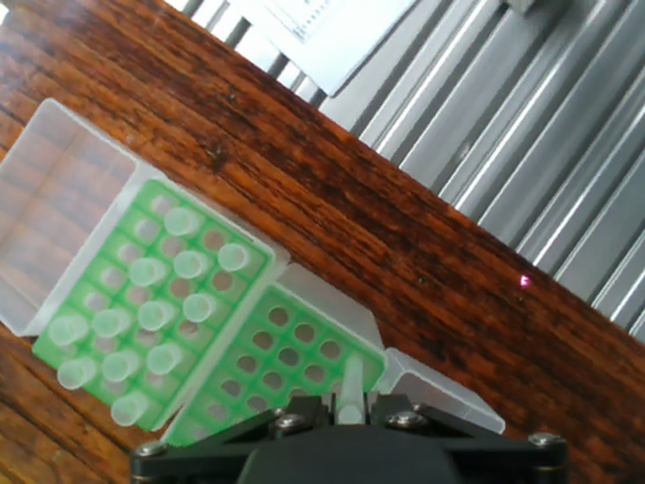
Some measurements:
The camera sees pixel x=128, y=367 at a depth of 34 cm.
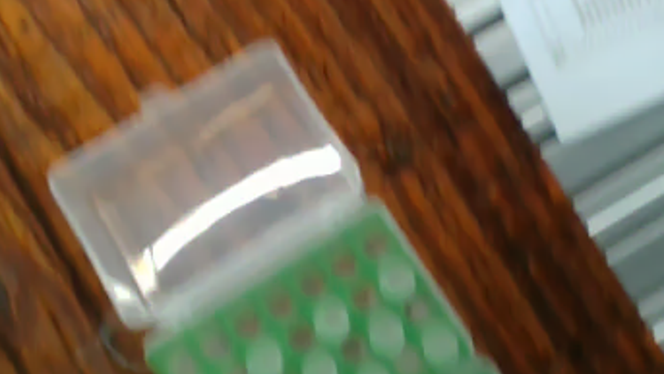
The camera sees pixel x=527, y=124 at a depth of 52 cm.
